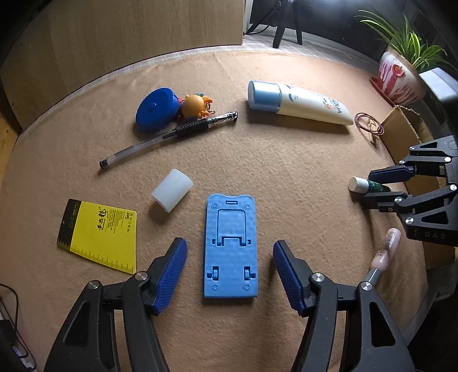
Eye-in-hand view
Question: In an upside-down mirrored copy of this picture, flipped only top to bottom, which half holds the yellow card located at (x=99, y=235): right or left? Return JSON.
Answer: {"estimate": "left"}

Question: After a 180-degree roll of the camera about its lens axis, is the white block located at (x=172, y=190) pictured to the right or left of the green tube? Return JSON.
Answer: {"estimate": "right"}

Question: In a pixel editor, which arrow, right or left, would you hold to drag a marker placed on the green tube over to the white block located at (x=172, y=190)? Return JSON.
Answer: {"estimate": "left"}

Question: If a plate must go to the right of both the yellow card located at (x=99, y=235) and the orange toy in the image, which one must it go beside, the yellow card located at (x=99, y=235) or the orange toy? Return JSON.
Answer: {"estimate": "the orange toy"}

